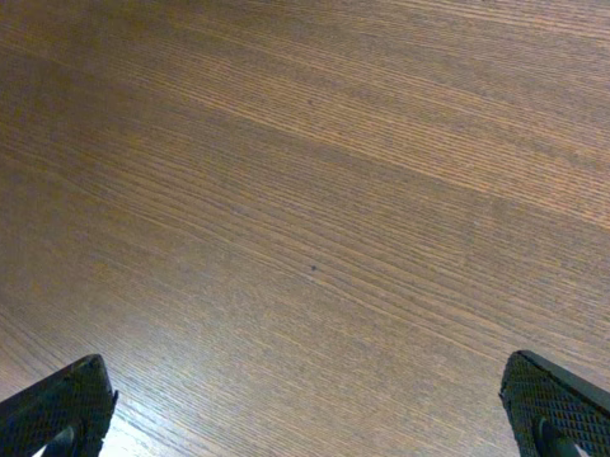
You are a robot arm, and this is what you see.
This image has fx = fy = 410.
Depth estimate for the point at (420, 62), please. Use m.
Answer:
I'd say 0.303 metres.
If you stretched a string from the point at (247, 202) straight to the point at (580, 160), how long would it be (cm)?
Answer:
About 23.8 centimetres.
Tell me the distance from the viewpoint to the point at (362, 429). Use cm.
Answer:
The camera is 29.0 centimetres from the point at (362, 429).
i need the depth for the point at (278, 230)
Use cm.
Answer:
The depth is 32.1 centimetres.
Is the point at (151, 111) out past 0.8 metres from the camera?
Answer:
nope
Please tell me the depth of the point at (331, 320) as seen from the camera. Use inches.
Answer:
It's about 12.0 inches away.
